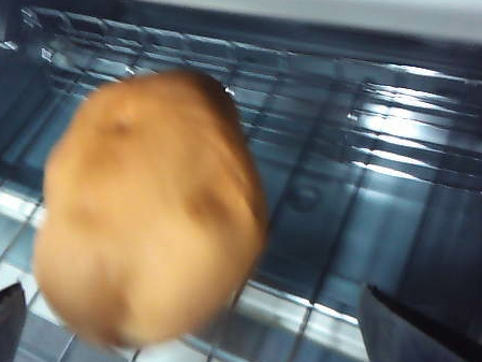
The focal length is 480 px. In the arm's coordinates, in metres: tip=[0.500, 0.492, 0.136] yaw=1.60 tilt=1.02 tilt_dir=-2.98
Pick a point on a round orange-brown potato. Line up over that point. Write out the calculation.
Round orange-brown potato: at (150, 216)
Going straight down, the gripper lands at: (200, 296)
Gap right in the image ~ -0.009 m
Gap up in the image ~ 0.012 m
Image right, in the arm's axes = (cos(yaw), sin(yaw)) = (cos(1.60), sin(1.60)) = (-0.029, 1.000)
Image up, in the arm's axes = (-sin(yaw), cos(yaw)) = (-1.000, -0.029)
Move = gap right * image right + gap up * image up = -0.009 * (-0.029, 1.000) + 0.012 * (-1.000, -0.029) = (-0.012, -0.009) m
Goal = tip + move = (0.500, 0.492) + (-0.012, -0.009) = (0.488, 0.483) m
Length of the move = sqrt((-0.012)**2 + (-0.009)**2) = 0.015 m
Lined up before the move (within 0.02 m)? 0.015 < 0.02, so yes
